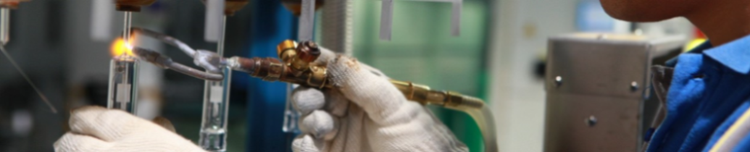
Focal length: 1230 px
Q: Measure the straight-line distance from the spot at 169,2 to the glass tube near 123,84.
(A) 13 centimeters
(B) 61 centimeters
(C) 28 centimeters
(D) 6 centimeters
A: A
Q: Let me know whether the spot at 169,2 is farther from the camera than 200 centimeters.
(A) Yes
(B) No
A: B
Q: What's the z-distance of the glass tube near 123,84 from the camera?
(A) 177 centimeters
(B) 113 centimeters
A: B
Q: At what distance from the camera does the spot at 385,92 appear?
(A) 62 centimeters
(B) 122 centimeters
(C) 467 centimeters
(D) 239 centimeters
A: B
Q: Please report the distance between the lens and the spot at 50,44.
(A) 270 centimeters
(B) 124 centimeters
A: B
Q: How far away does the spot at 409,115 sit from the point where this was shot?
(A) 330 centimeters
(B) 124 centimeters
(C) 202 centimeters
A: B
